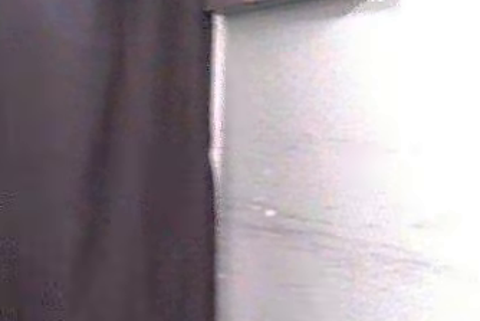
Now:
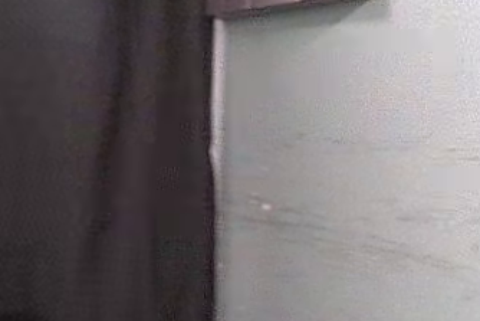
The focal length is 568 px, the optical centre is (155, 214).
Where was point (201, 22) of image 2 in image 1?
[200, 17]
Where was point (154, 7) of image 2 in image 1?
[149, 3]
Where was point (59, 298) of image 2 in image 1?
[51, 310]
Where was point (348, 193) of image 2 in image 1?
[357, 198]
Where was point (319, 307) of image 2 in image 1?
[327, 320]
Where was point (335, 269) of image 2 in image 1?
[343, 280]
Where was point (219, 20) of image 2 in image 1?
[218, 15]
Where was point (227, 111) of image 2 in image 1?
[228, 112]
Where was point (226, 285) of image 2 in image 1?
[228, 296]
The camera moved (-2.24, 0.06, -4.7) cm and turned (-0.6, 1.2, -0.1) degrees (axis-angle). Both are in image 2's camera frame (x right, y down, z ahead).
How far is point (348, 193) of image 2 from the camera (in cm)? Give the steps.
In image 1: (357, 198)
Lens distortion: small
Without the rotation = (357, 198) rotated by (0.6, -1.2, 0.1) degrees = (344, 193)
Shift in x = 344 − 348 = -4 px, too small to triangulate
Depth by eye ≈ 76.9 cm
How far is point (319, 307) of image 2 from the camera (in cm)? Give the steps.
In image 1: (327, 320)
Lens distortion: small
Without the rotation = (327, 320) rotated by (0.6, -1.2, 0.1) degrees = (314, 314)
Shift in y = 314 − 307 = 7 px, too small to triangulate
Depth by eye ≈ 83.4 cm
